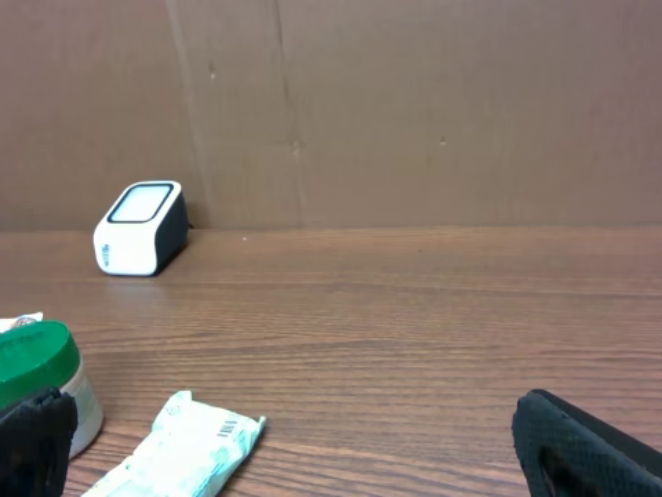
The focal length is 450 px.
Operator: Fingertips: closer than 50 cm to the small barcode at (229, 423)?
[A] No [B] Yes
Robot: B
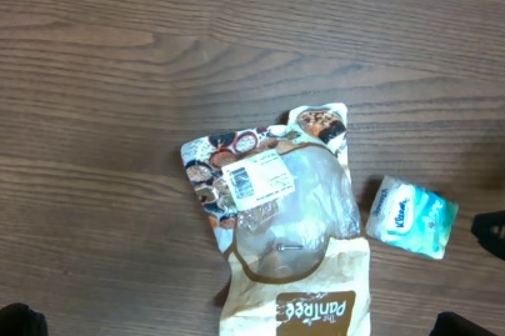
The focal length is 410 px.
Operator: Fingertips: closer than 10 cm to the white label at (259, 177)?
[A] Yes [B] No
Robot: B
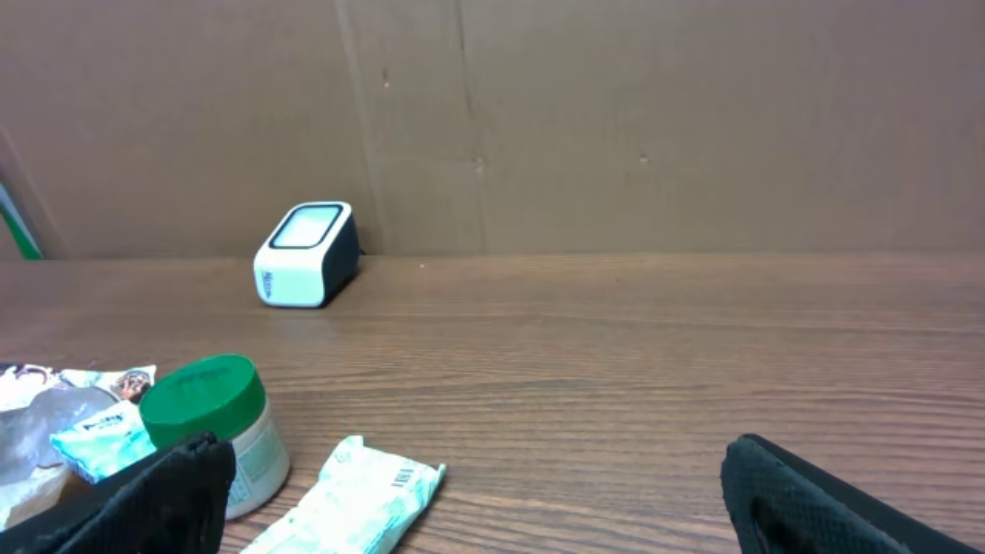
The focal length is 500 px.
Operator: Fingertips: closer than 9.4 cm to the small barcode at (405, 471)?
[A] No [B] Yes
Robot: A
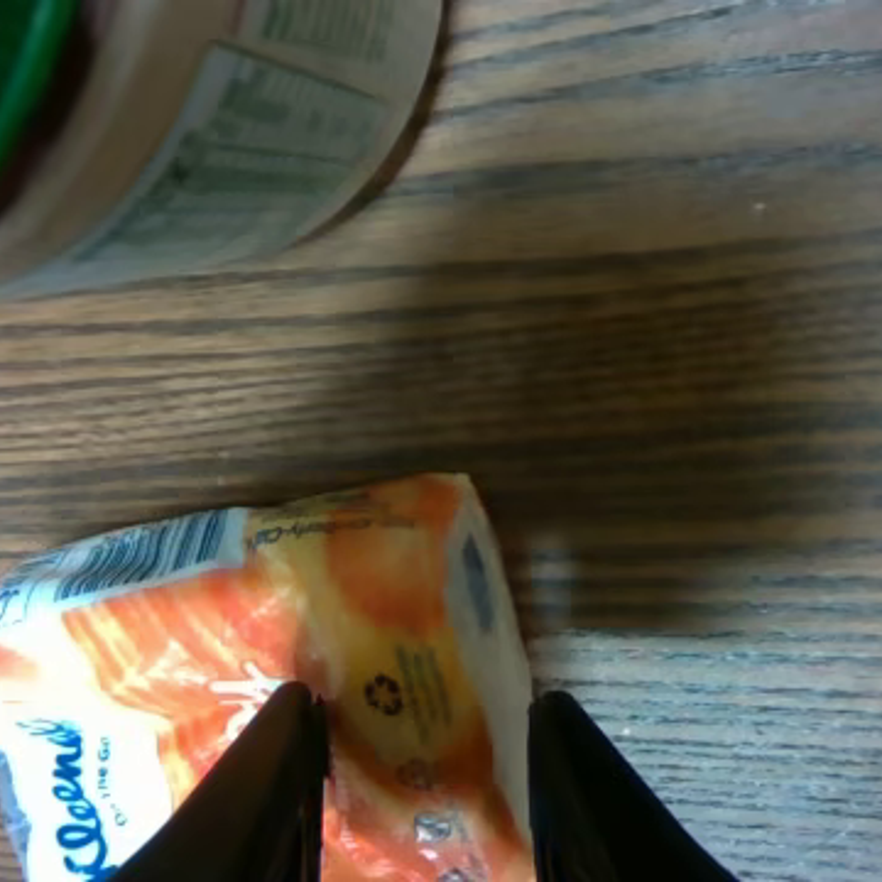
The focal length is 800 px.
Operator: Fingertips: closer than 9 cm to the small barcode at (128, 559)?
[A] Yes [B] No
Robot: A
